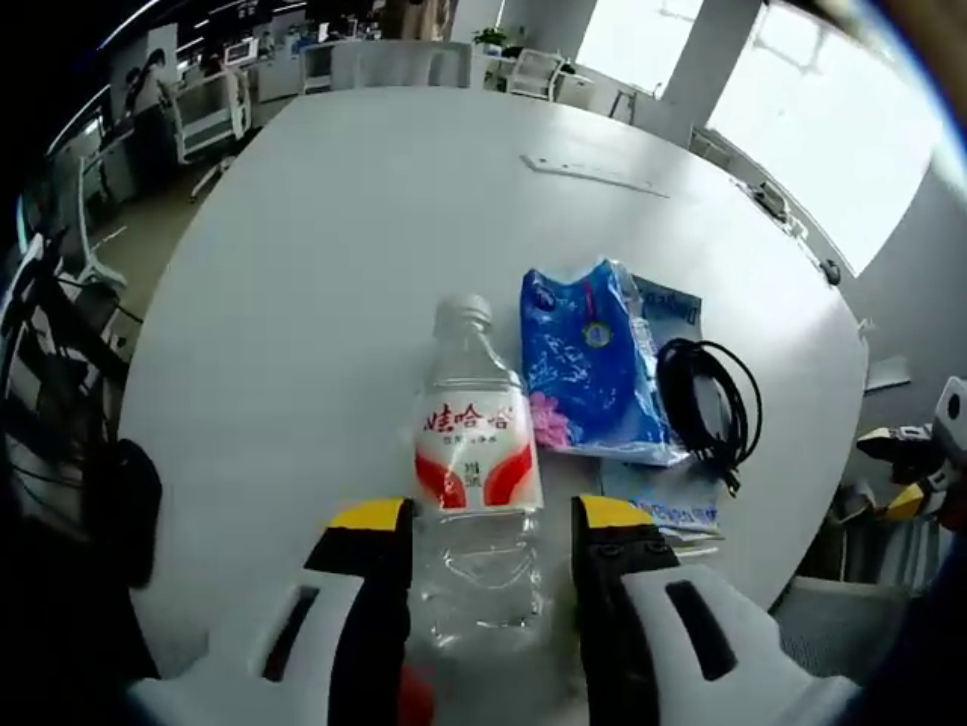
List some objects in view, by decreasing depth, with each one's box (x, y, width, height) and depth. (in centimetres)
- coiled black cable: [657, 339, 106, 157]; 20.6 cm
- blue plastic packet: [521, 260, 166, 206]; 18.4 cm
- clear plastic water bottle: [411, 295, 136, 364]; 10.3 cm

